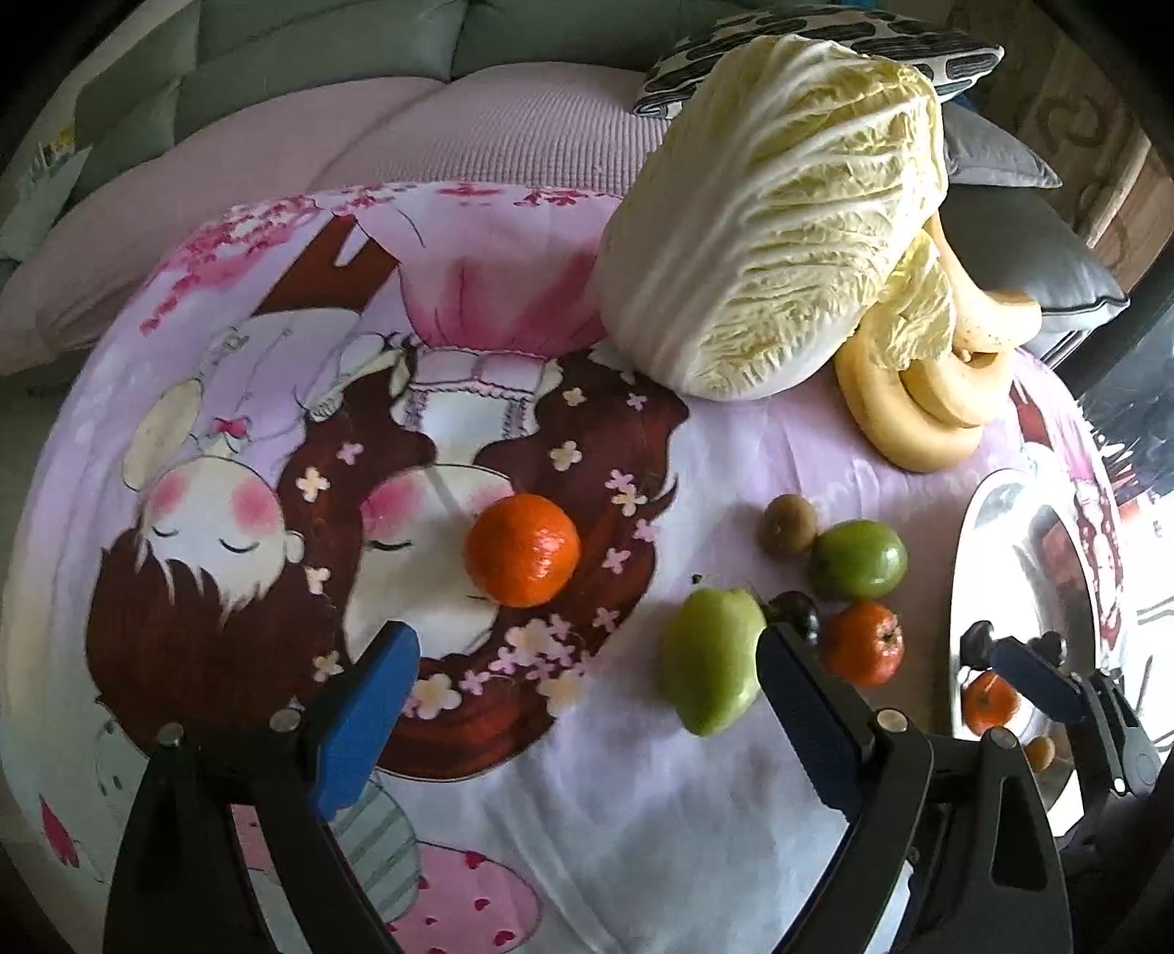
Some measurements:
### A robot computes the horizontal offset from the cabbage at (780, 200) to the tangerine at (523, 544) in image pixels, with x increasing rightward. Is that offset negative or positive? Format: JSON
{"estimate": "negative"}

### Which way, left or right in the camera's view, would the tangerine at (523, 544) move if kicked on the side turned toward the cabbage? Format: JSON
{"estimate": "left"}

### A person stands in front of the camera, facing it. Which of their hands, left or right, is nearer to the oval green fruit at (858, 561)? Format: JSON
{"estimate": "left"}

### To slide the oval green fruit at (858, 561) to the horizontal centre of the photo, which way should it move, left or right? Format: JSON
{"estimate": "left"}

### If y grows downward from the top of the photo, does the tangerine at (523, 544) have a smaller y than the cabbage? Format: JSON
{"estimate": "no"}

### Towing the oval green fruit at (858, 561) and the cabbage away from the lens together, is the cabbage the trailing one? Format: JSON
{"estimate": "yes"}

